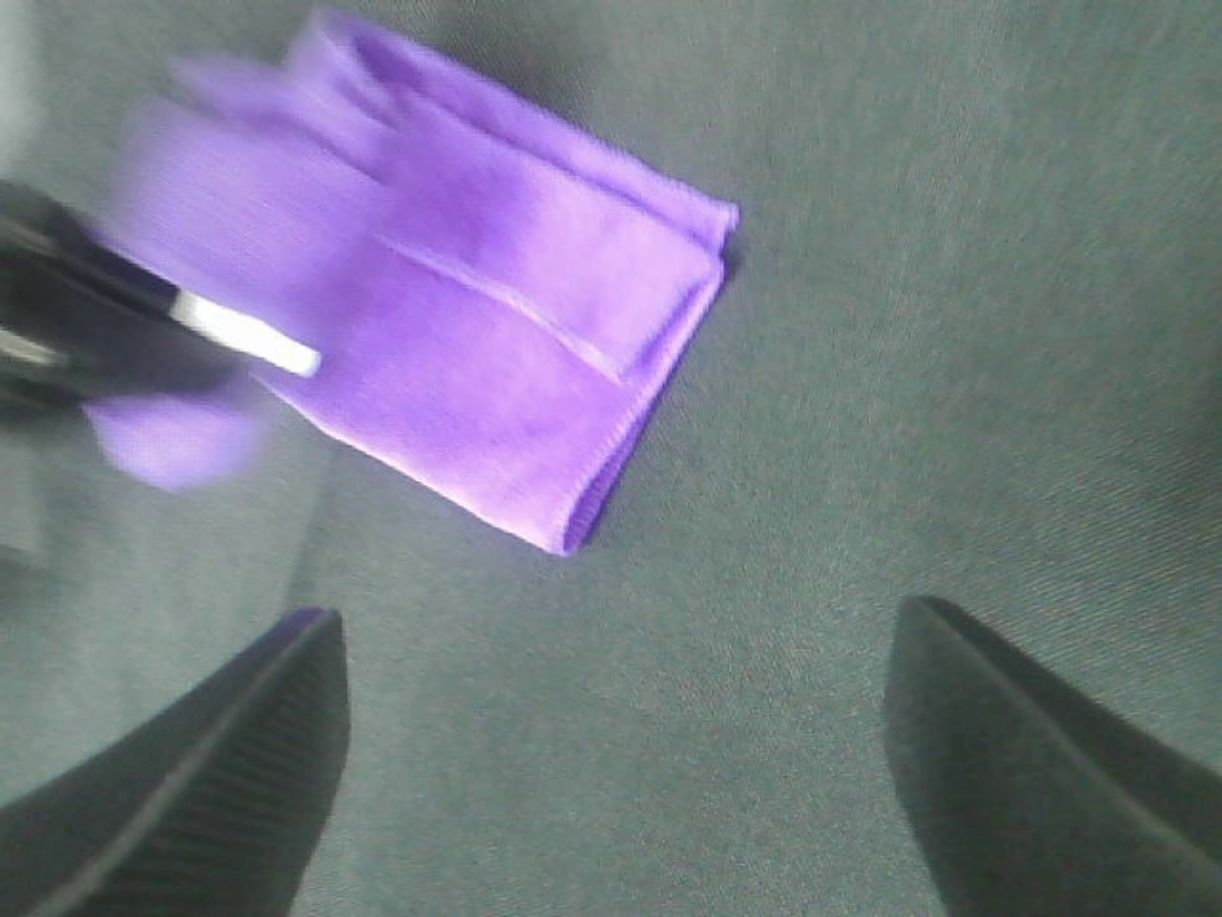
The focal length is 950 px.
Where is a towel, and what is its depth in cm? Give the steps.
Position in the image: (461, 325)
Edge pixels: (315, 423), (491, 82)
Apparent size = sqrt((491 - 315)^2 + (423 - 82)^2) = 384 px
Actual size: about 15.4 cm
Depth = focal length * actual size / apparent size = 950 * 15.4 / 384 = 38.1 cm
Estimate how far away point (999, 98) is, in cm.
32.6
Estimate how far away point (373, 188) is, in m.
0.39
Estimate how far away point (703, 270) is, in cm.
34.8
